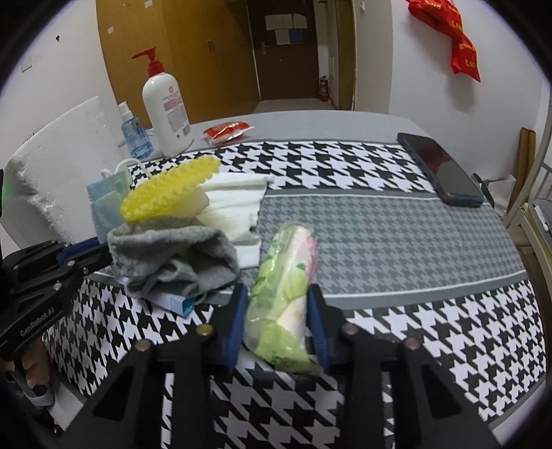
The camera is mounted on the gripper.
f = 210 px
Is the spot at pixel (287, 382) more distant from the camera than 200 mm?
no
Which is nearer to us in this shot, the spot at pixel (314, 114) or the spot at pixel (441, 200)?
That would be the spot at pixel (441, 200).
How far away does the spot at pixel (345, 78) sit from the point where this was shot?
Around 1914 mm.
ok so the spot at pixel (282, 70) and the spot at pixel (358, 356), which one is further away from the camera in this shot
Farther: the spot at pixel (282, 70)
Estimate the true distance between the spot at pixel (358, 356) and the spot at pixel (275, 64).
They're about 3881 mm apart.
